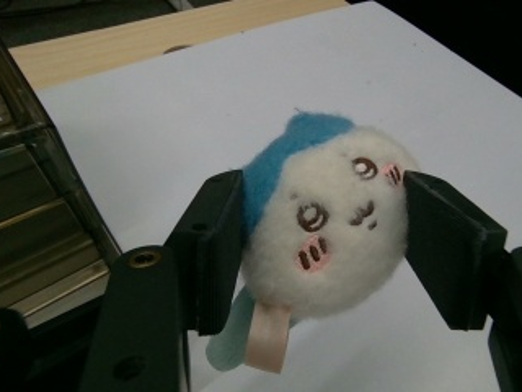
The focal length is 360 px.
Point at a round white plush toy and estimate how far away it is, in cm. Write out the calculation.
Location: (328, 221)
Opposite edges: (245, 235), (395, 266)
Size in the image = sqrt((395 - 245)**2 + (266 - 235)**2) = 153 px
Actual size ~ 4.0 cm
Depth = focal length * actual size / size in the image = 360 * 4.0 / 153 = 9.4 cm
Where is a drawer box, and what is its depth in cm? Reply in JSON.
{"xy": [2, 188], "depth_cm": 12.4}
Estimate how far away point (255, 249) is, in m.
0.090
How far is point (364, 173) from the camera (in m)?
0.091
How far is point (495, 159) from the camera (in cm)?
30.1
